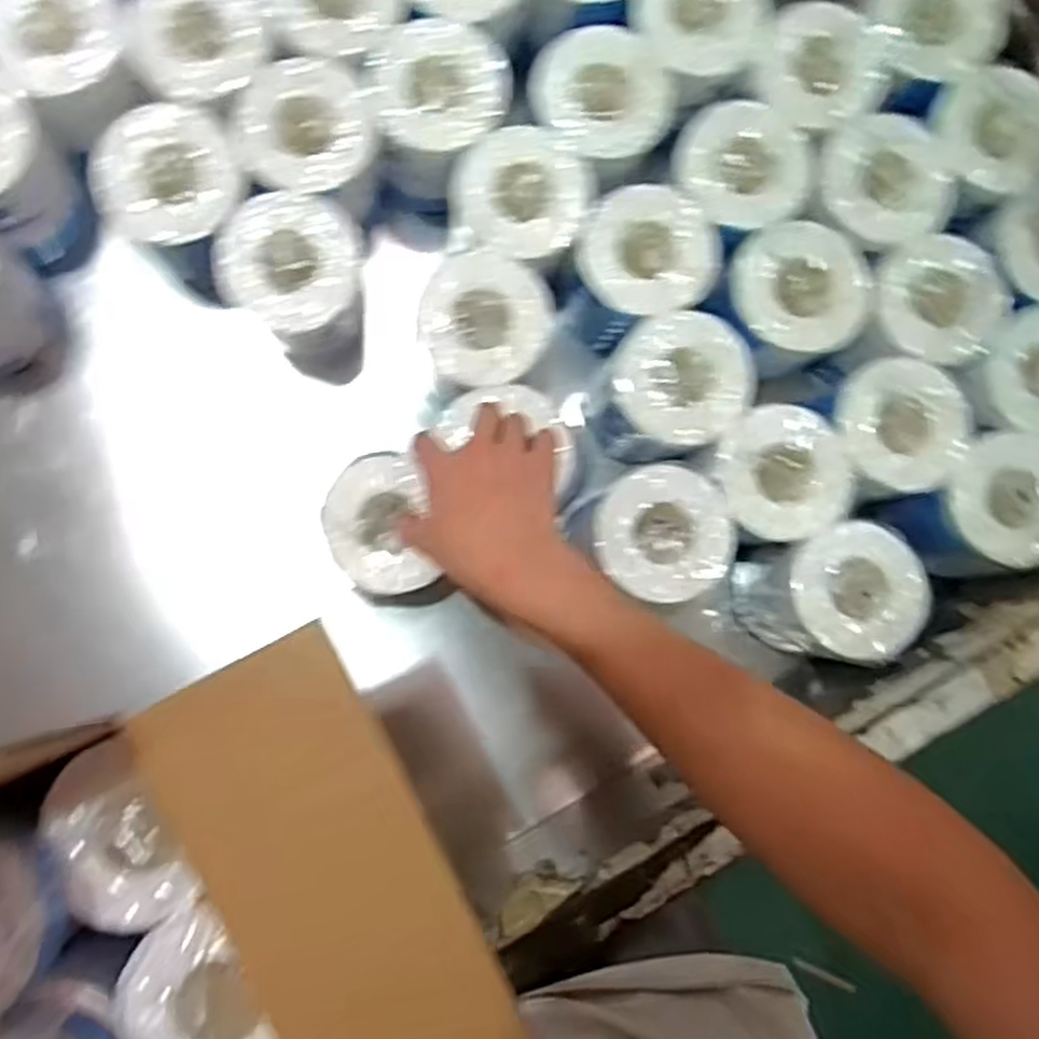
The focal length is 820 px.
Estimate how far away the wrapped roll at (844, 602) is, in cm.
62.9
